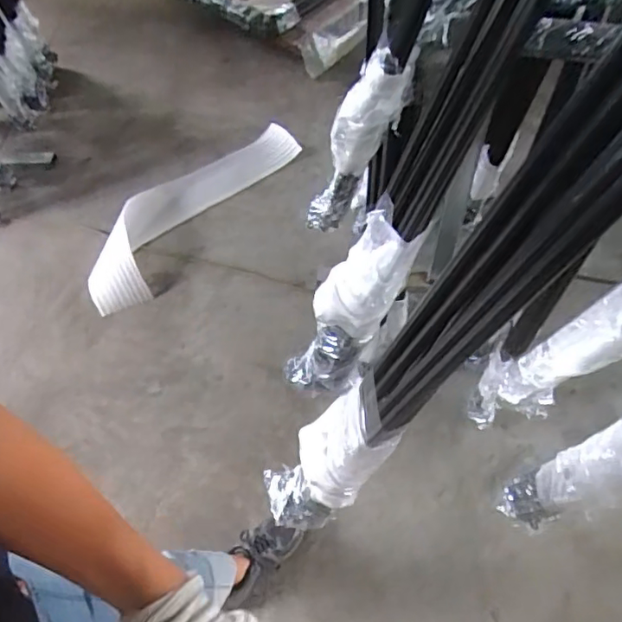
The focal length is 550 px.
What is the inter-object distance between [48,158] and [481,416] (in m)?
1.551

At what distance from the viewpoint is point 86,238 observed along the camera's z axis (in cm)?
162.5

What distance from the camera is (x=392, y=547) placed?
1178 millimetres

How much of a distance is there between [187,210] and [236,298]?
317mm

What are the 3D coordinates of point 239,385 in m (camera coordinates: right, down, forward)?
(-0.186, 0.192, 1.394)

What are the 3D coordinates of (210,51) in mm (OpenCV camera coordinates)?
(-341, -861, 1898)

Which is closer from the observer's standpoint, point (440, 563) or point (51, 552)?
point (51, 552)

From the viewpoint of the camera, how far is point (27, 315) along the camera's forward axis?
1.473 meters

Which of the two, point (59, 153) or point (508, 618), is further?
point (59, 153)

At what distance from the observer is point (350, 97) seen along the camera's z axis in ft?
2.205

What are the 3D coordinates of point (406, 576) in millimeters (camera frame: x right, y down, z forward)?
(202, 568, 1155)

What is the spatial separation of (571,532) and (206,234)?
118.3 cm

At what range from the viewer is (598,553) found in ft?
3.781

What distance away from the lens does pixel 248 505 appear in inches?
48.48

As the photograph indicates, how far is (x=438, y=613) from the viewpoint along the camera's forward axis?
1139mm

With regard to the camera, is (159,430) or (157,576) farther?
(159,430)

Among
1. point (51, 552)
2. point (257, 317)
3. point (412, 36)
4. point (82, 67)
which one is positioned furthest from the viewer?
point (82, 67)

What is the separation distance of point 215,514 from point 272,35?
57.85 inches

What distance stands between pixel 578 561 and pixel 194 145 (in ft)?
5.246

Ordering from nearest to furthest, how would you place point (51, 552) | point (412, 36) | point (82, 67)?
point (51, 552)
point (412, 36)
point (82, 67)

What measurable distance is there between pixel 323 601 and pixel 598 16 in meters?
1.109

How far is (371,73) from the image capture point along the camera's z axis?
0.638m

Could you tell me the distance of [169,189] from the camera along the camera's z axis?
5.522 feet
